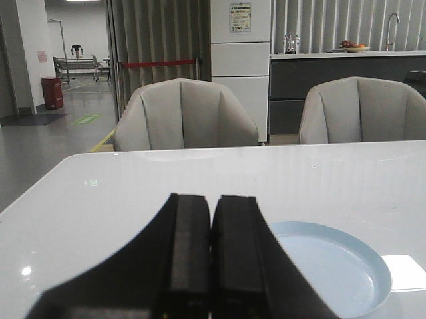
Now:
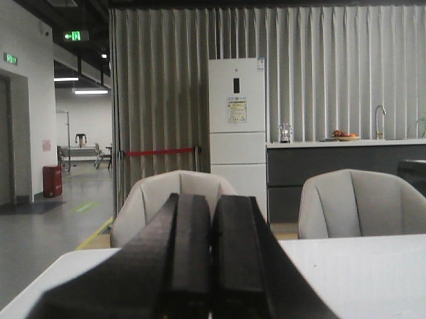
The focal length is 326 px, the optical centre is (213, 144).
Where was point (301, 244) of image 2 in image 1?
[300, 149]
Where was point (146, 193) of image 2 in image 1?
[146, 100]
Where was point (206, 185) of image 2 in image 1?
[207, 95]
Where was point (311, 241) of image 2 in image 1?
[310, 146]
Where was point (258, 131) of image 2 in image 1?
[262, 41]
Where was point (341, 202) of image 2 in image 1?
[345, 110]
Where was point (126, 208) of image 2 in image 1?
[126, 115]
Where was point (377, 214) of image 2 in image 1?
[379, 121]
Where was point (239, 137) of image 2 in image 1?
[243, 48]
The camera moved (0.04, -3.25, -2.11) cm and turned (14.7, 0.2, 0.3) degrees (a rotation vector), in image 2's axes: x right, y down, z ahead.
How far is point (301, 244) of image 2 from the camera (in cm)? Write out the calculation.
Same point in image 1: (300, 149)
Lens distortion: small
With the camera's turn undone = (300, 149) rotated by (-14.7, -0.2, -0.3) degrees = (302, 234)
Disparity in y = 234 - 244 = -10 px
Pixels from centre = 234 - 144 = 90 px
Depth = (focal length * move down - pixels from centre * move ahead) / disparity = (326 * (-3.25) - 90 * (-2.11)) / (-10) = (-1059.5 - (-189.9)) / (-10) = -869.6 / (-10) = 87.0 cm
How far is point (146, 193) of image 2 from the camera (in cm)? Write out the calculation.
Same point in image 1: (146, 100)
Lens distortion: small
With the camera's turn undone = (146, 100) rotated by (-14.7, -0.2, -0.3) degrees = (145, 184)
Disparity in y = 184 - 193 = -9 px, too small to triangulate
Estimated depth ≈ 116.0 cm
